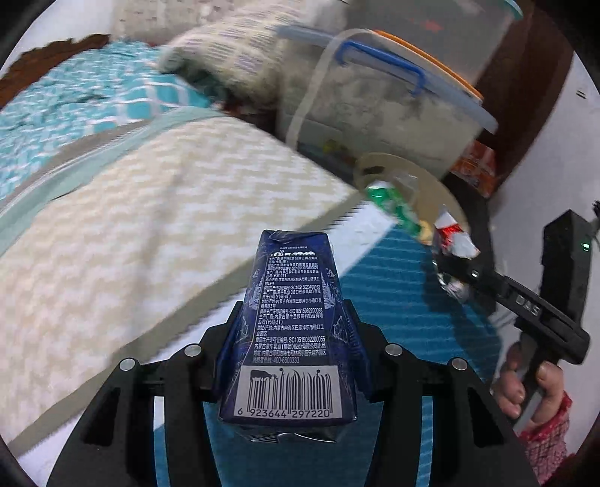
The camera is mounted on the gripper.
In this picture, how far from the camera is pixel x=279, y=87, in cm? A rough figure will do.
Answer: 43cm
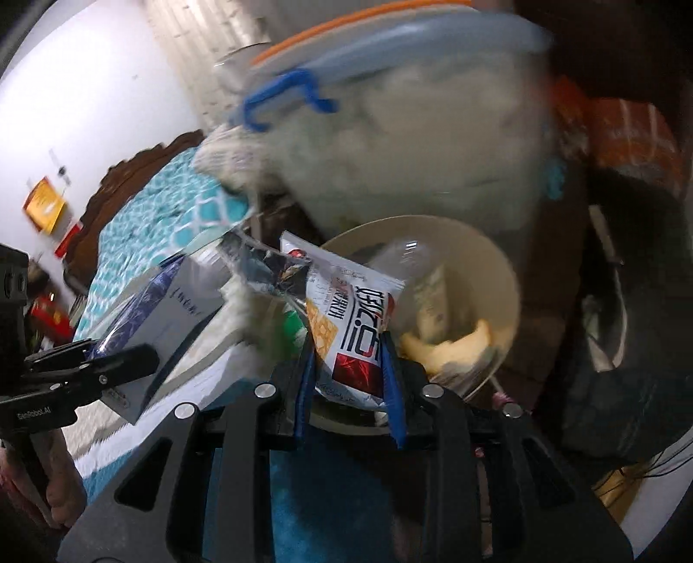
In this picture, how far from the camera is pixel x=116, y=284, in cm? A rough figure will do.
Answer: 77cm
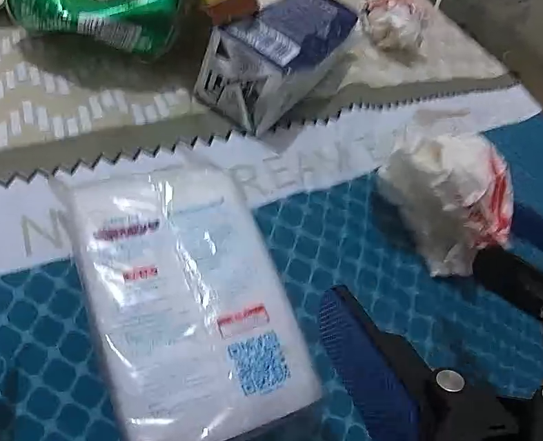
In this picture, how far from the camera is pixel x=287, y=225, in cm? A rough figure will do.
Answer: 20cm
